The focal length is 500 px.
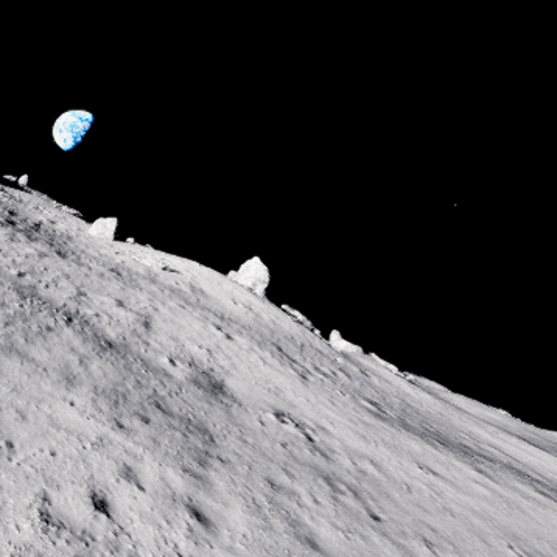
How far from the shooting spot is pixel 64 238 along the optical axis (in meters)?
38.6

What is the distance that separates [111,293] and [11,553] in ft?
64.3

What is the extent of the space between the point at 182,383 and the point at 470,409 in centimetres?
4339

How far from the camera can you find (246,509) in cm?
1038

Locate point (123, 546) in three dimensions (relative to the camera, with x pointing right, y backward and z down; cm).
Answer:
(-250, -765, 434)

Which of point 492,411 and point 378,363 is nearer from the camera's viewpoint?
point 378,363

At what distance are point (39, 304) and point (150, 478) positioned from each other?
11076 millimetres

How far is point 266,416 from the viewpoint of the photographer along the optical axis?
1694 centimetres

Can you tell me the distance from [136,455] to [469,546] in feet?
30.4

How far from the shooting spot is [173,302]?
99.5ft

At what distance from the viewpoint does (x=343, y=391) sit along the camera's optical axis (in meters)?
27.3

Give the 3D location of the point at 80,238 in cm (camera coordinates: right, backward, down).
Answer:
(-1729, -4237, -330)

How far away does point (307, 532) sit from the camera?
413 inches

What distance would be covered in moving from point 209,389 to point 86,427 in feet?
21.2

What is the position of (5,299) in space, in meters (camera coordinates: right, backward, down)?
(-9.83, -17.25, 0.81)

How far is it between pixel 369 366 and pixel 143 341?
29268 mm

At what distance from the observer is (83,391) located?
1269cm

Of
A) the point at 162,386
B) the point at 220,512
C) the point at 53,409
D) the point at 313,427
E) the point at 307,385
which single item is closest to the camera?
the point at 220,512

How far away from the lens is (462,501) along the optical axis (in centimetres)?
1675

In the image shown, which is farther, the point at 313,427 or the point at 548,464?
the point at 548,464

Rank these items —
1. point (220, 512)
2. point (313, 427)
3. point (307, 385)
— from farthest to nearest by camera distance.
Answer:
point (307, 385) > point (313, 427) > point (220, 512)

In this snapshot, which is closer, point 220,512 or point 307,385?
point 220,512

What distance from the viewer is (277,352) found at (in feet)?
96.2
